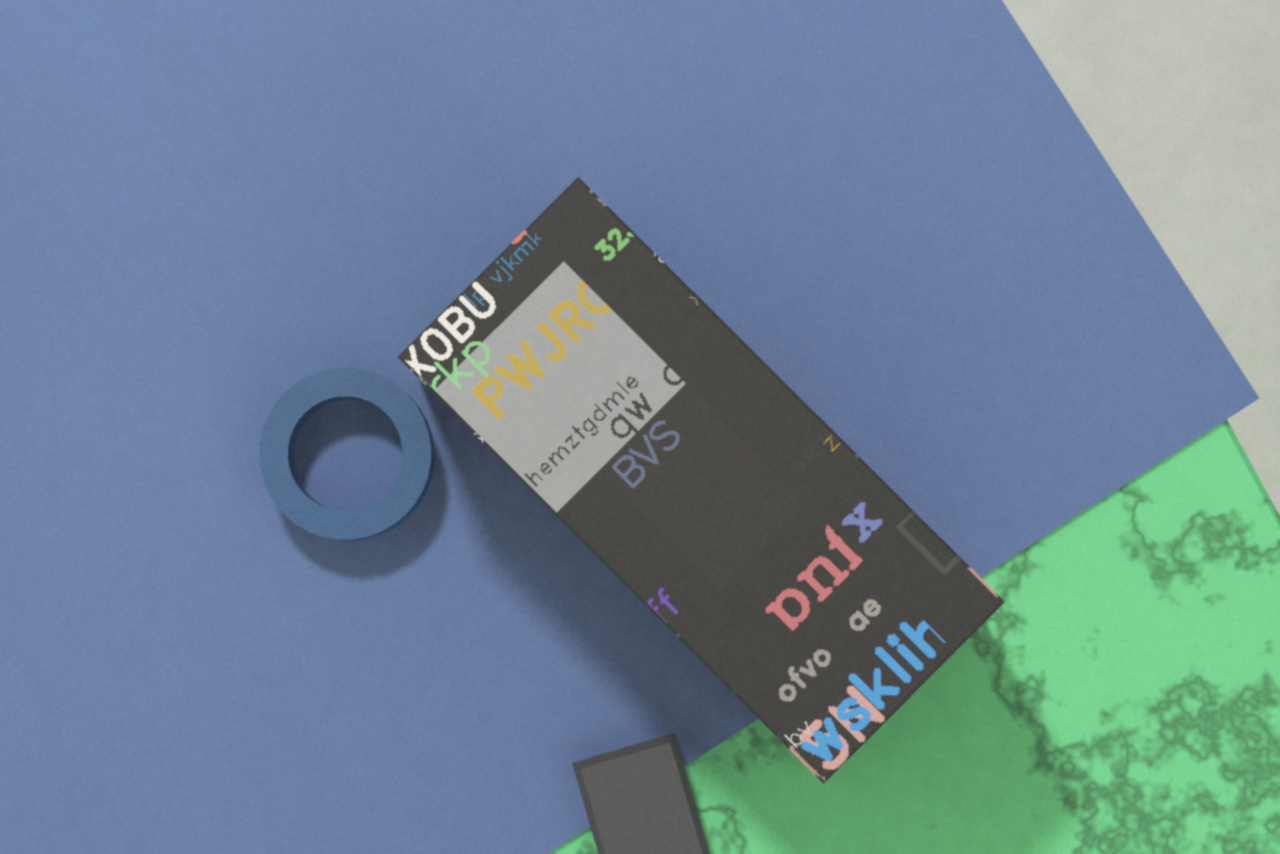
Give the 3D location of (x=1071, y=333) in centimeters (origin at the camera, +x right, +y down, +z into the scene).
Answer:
(12.2, -2.7, 109.9)

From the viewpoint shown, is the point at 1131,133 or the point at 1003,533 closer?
the point at 1003,533

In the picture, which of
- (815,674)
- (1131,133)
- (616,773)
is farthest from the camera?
(1131,133)

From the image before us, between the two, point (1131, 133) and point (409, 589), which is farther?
point (1131, 133)

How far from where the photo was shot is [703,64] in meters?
1.103

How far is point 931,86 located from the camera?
110.2cm

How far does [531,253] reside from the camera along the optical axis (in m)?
1.008

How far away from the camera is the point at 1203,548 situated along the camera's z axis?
1098 millimetres

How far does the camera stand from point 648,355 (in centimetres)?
100.6

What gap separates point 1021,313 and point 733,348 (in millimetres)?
126

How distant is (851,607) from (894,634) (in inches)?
0.52

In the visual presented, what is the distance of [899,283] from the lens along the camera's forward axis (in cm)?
110.0

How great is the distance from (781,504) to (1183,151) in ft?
2.448

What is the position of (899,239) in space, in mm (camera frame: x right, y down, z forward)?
(74, -53, 1100)

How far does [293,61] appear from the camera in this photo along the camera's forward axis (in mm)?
1103

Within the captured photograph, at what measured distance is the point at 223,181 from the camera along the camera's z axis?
1.102 metres

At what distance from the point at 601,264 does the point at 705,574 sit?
85 mm
